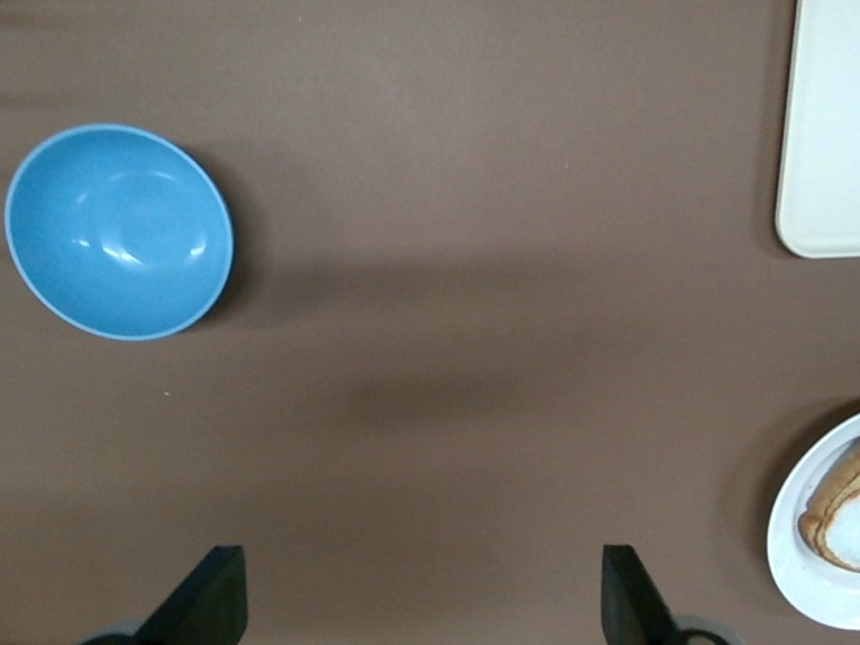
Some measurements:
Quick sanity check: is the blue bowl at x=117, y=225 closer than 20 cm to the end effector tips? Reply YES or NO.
NO.
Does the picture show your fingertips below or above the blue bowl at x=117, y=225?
Below.
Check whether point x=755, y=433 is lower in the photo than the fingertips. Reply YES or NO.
NO.
